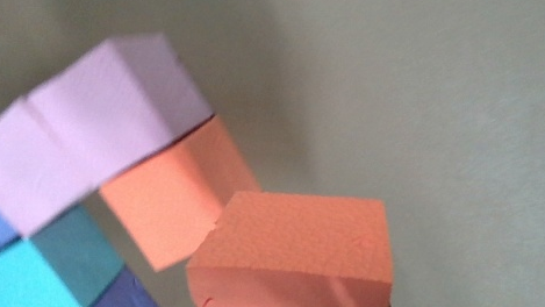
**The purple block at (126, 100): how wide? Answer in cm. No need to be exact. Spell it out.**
eight centimetres

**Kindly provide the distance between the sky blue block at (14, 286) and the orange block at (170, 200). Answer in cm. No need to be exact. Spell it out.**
thirteen centimetres

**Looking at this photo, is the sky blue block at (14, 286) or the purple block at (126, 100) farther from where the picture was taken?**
the sky blue block

